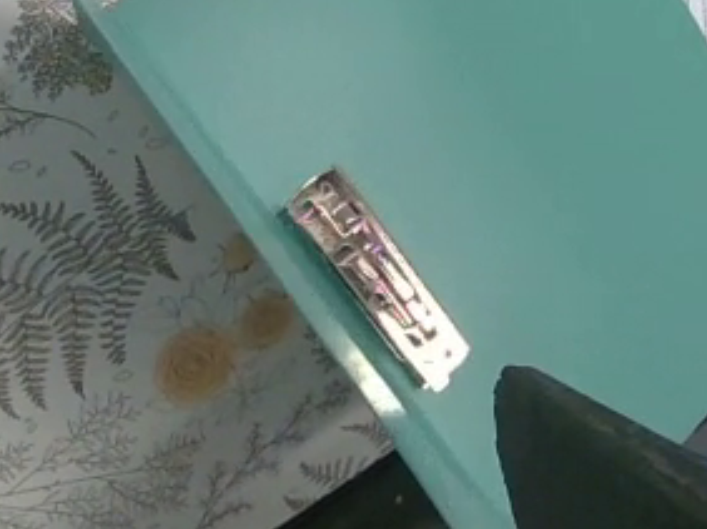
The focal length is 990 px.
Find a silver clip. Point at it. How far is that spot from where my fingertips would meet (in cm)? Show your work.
Where the fingertips would meet: at (204, 381), depth ≈ 14.9 cm
Silver clip: at (377, 277), depth ≈ 39.6 cm
Forward = object depth − fingertip depth = 39.6 − 14.9 = 24.7 cm
Right of the fingertips ≈ 6.7 cm
Down from the fingertips ≈ -1.2 cm
Total distance = √(forward² + right² + down²) = √(24.7² + 6.7² + (-1.2)²) = 25.6 cm
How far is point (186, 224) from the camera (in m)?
0.44
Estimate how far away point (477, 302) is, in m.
0.42
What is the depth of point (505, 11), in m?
0.43
